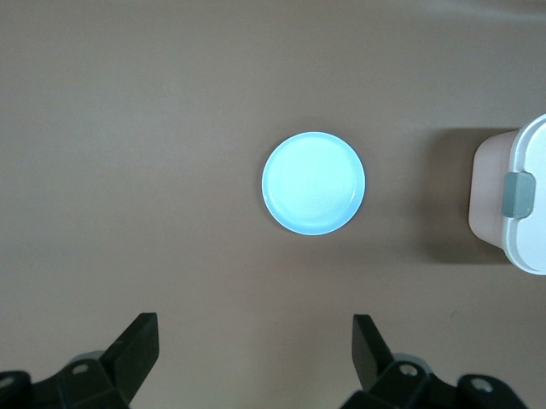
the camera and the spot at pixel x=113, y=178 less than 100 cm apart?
yes

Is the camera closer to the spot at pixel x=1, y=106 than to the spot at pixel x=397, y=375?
no

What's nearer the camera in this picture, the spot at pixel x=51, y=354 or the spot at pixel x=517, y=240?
The spot at pixel x=517, y=240 is in front.

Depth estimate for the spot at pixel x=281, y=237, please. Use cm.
62.6 cm.

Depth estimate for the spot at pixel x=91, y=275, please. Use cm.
It's 62.8 cm away.

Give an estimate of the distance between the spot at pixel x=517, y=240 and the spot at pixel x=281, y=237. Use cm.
That's roughly 37.1 cm.

